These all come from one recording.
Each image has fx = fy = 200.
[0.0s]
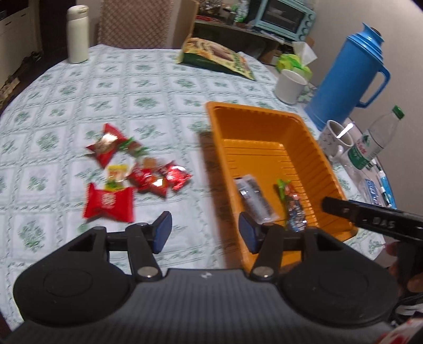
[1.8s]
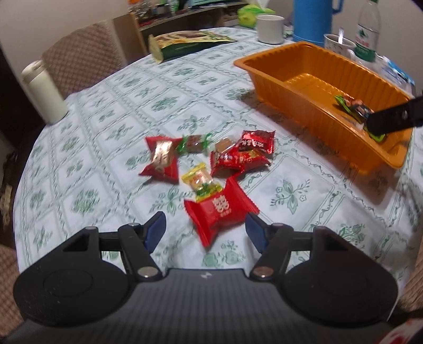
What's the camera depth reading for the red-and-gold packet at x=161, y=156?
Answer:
It's 225mm away.
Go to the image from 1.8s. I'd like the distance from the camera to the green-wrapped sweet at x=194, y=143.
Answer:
The green-wrapped sweet at x=194, y=143 sits about 248mm away.
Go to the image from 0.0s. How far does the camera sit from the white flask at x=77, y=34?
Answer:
375mm from the camera.
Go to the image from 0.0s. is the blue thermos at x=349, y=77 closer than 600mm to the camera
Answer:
yes
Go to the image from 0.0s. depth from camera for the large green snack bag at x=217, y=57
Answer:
536mm.
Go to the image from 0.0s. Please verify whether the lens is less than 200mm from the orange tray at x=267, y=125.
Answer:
no
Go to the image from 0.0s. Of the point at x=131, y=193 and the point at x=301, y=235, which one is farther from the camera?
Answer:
the point at x=131, y=193
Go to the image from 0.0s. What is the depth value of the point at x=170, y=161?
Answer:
The point at x=170, y=161 sits about 310mm away.
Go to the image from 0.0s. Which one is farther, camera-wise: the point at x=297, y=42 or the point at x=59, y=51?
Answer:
It's the point at x=59, y=51.
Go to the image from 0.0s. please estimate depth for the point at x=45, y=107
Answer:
Its depth is about 316mm.
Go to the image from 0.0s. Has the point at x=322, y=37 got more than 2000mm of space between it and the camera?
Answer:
no
